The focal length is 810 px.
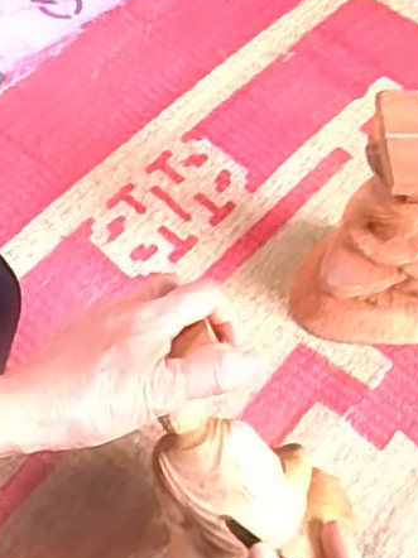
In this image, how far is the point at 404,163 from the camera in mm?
502

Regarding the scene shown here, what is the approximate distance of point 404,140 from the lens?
1.675 ft

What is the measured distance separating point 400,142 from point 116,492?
0.30 metres

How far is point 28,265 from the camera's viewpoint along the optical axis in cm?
63.9

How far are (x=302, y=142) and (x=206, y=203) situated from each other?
0.11 meters

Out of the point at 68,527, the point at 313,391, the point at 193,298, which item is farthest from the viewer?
the point at 313,391

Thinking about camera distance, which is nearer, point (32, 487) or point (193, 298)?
point (193, 298)

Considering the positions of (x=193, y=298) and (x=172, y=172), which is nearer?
(x=193, y=298)

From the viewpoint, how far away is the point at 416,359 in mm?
626

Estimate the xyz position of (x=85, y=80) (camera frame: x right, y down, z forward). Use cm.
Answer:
(-11.2, -18.0, 72.2)

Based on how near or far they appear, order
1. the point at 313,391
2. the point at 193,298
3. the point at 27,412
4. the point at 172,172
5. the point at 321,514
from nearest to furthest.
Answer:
1. the point at 27,412
2. the point at 193,298
3. the point at 321,514
4. the point at 313,391
5. the point at 172,172

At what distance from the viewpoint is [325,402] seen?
60.4cm

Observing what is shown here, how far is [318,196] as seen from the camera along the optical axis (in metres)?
0.69

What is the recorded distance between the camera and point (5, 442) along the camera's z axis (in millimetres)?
365

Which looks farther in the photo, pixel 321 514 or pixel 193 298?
pixel 321 514

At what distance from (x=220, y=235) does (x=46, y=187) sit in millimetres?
152

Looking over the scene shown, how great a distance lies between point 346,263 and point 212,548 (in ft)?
0.76

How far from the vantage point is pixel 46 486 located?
1.852 feet

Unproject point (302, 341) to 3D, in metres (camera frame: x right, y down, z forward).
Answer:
(0.070, 0.047, 0.623)

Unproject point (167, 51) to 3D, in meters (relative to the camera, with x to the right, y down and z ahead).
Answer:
(-0.039, -0.212, 0.745)

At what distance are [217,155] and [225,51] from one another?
0.12 meters

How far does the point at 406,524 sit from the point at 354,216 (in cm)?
21.4

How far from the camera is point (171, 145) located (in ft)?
2.28
